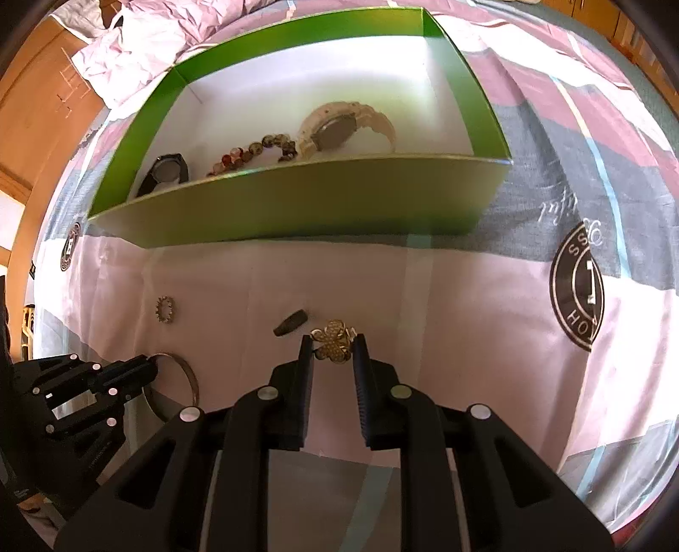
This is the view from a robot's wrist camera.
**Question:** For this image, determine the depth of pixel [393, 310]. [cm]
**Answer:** 14

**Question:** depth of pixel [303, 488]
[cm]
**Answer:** 12

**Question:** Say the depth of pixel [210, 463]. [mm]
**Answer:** 60

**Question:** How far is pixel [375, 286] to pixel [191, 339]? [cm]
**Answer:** 13

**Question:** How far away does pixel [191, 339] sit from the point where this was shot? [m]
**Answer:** 0.16

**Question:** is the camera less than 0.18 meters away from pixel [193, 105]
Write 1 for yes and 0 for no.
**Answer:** 0

